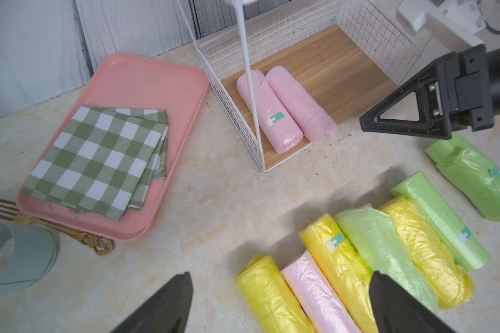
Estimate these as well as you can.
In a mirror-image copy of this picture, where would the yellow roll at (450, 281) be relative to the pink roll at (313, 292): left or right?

left

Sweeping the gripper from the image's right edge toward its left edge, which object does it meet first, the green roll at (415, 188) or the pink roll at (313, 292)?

the green roll

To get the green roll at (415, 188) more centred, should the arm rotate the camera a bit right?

yes

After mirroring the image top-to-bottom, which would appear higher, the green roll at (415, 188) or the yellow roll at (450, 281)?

the yellow roll

